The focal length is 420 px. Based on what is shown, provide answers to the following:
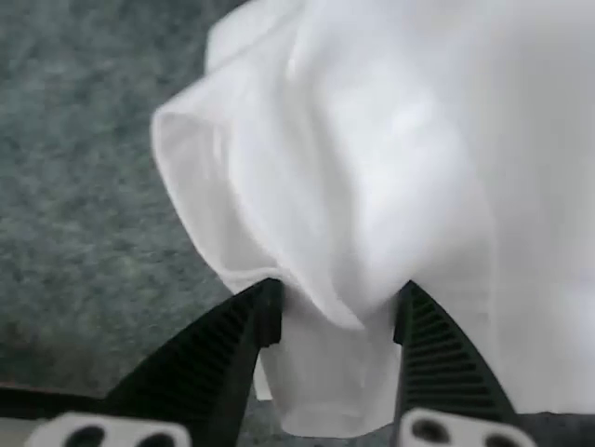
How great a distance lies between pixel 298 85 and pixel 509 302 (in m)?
0.085

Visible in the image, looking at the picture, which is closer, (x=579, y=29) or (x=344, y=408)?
(x=579, y=29)

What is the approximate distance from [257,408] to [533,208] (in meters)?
0.103

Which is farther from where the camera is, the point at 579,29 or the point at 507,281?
the point at 507,281

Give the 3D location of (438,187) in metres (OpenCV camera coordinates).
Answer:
(0.033, -0.009, 0.106)

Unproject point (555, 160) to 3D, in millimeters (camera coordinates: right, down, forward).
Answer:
(61, -16, 103)

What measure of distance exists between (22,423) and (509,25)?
0.178m

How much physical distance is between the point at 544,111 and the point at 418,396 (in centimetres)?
7.1

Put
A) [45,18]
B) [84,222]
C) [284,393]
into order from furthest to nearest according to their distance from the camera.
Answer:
[284,393] > [84,222] > [45,18]

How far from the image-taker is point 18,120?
98 millimetres

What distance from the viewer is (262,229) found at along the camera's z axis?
111 mm

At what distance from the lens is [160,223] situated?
0.110 m

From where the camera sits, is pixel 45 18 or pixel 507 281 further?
pixel 507 281

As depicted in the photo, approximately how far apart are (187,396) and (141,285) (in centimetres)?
4.4

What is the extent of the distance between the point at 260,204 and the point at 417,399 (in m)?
0.058

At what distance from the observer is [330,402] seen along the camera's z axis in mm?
134

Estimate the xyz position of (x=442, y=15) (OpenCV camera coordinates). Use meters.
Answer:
(0.029, -0.044, 0.090)

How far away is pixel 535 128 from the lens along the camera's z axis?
10.0 centimetres

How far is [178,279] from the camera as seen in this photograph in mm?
118

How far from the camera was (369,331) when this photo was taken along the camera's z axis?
122 millimetres

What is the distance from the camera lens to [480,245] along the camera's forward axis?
114 millimetres

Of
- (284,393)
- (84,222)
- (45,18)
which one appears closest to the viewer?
(45,18)

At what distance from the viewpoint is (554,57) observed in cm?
9.3
